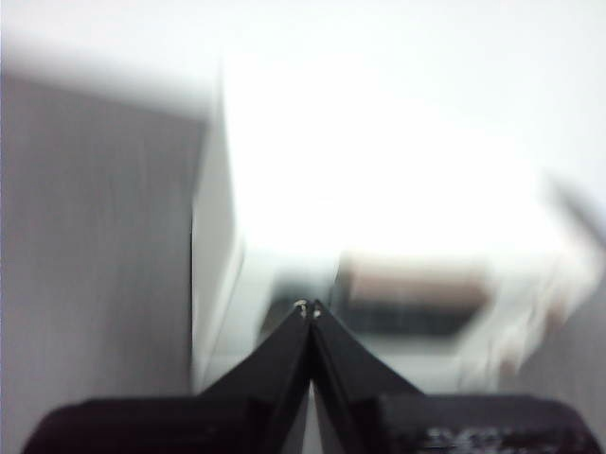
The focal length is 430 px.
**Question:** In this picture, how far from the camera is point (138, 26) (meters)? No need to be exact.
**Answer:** 0.64 meters

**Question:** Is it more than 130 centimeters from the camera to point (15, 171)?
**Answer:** no

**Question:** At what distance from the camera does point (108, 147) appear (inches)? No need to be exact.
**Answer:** 24 inches

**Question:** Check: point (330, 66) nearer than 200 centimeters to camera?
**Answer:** yes

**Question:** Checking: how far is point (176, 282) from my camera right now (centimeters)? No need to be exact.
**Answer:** 49 centimeters

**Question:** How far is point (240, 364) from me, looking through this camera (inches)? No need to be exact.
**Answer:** 4 inches

